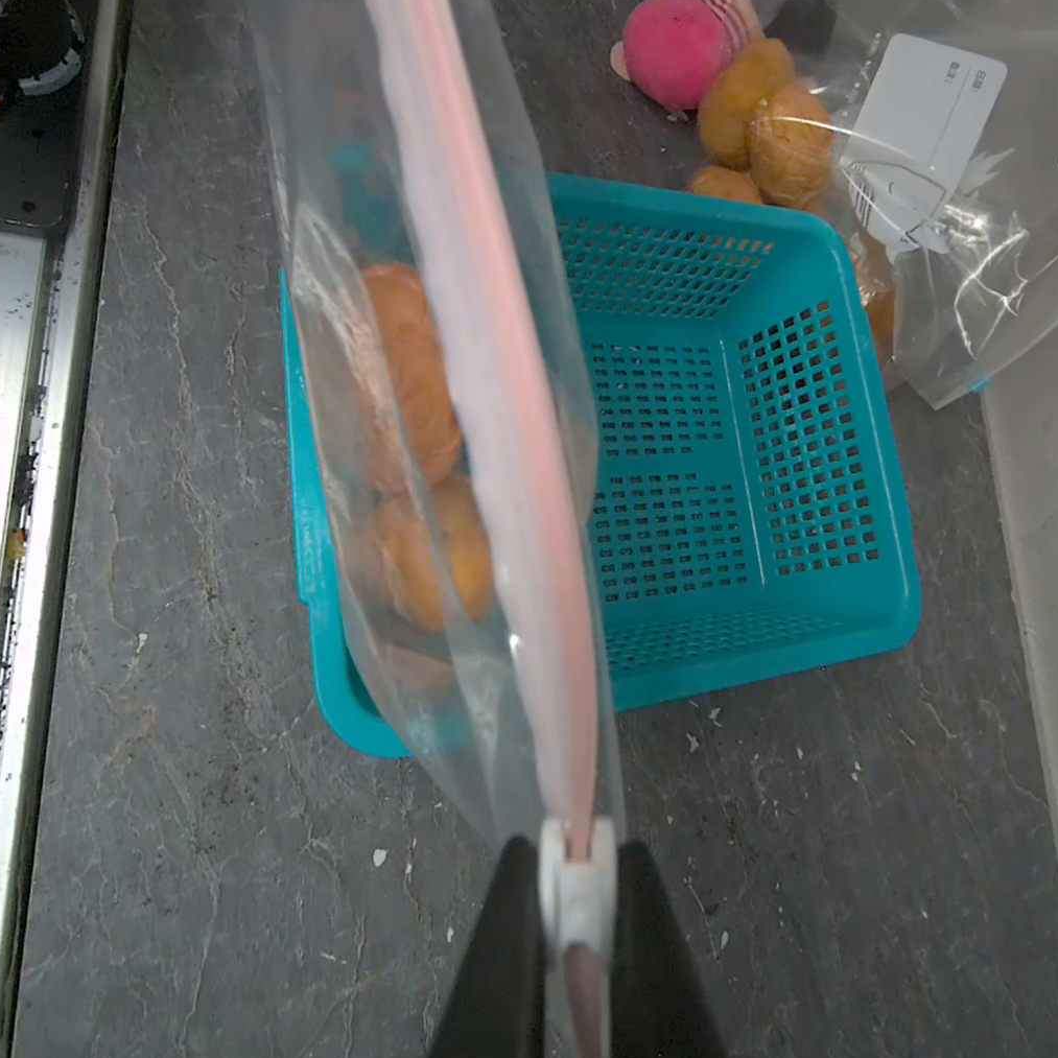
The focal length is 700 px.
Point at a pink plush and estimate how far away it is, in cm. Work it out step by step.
Position in the image: (692, 24)
Edge pixels: (640, 4), (724, 67)
Size in the image = √((724 - 640)² + (67 - 4)²) = 105 px
Real size ≈ 7.8 cm
Depth = focal length · real size / size in the image = 700 · 7.8 / 105 = 52.0 cm
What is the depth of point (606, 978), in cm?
6.9
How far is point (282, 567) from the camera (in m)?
0.375
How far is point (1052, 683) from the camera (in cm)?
61.7
